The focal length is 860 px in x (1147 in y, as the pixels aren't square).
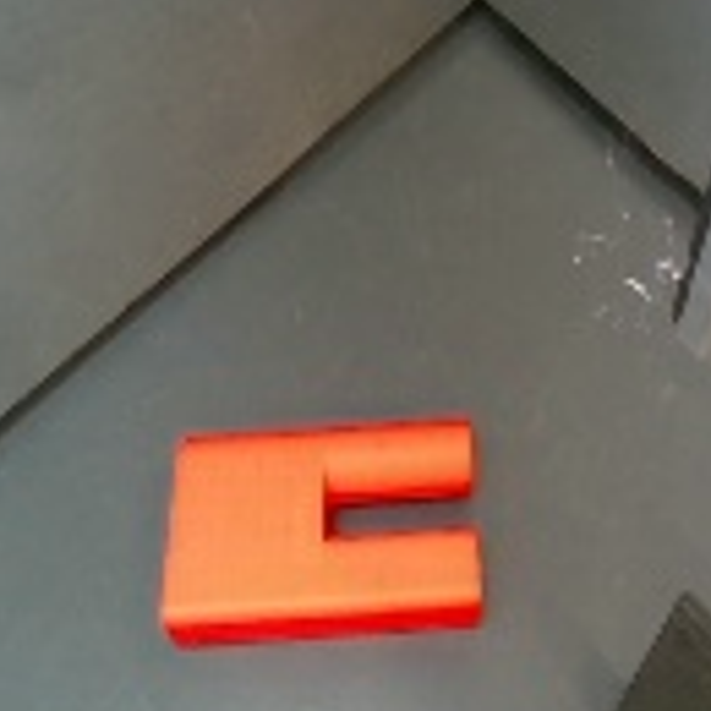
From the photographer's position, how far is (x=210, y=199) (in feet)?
1.157

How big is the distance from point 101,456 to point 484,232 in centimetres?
16.1

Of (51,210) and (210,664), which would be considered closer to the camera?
(210,664)

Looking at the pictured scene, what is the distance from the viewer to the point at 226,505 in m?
0.293

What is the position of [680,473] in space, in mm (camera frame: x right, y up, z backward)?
(117, -32, -299)

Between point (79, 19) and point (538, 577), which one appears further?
point (79, 19)

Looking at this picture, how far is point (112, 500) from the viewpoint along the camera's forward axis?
1.051 feet

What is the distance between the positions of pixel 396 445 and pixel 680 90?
16.5cm

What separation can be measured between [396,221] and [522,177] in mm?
56

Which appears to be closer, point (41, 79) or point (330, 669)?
point (330, 669)

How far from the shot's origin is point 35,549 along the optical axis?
316mm

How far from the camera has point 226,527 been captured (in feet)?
0.949

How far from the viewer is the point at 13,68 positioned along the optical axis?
12.52 inches

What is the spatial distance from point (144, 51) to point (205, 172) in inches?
1.63

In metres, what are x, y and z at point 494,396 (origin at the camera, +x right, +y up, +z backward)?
(0.053, -0.011, -0.320)

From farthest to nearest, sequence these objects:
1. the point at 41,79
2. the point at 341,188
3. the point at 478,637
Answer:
the point at 341,188
the point at 41,79
the point at 478,637

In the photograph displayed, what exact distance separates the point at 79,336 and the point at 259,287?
0.225 ft

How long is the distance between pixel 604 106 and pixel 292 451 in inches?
6.96

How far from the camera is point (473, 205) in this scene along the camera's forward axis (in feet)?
1.170

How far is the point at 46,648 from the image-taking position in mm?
301

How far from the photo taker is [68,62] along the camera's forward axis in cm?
32.5

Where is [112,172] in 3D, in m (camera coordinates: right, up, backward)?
(-0.092, 0.053, -0.336)

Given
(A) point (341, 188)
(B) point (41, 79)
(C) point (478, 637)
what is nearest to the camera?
(C) point (478, 637)
